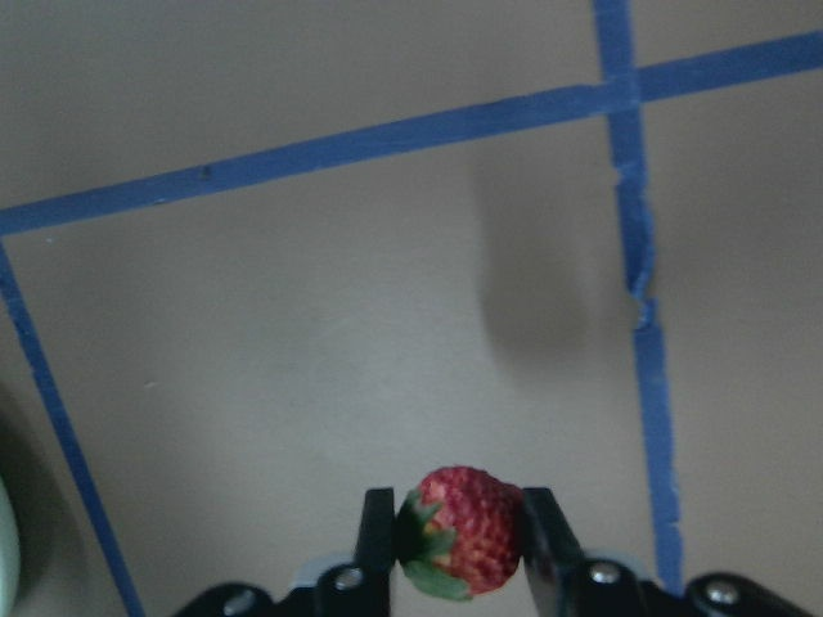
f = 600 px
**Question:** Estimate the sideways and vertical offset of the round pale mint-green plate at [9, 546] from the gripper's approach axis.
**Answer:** The alignment correction needed for the round pale mint-green plate at [9, 546] in the gripper's own frame is 18.5 cm left and 5.2 cm down.

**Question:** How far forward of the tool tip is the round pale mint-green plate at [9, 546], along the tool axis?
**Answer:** Close to 8.5 cm.

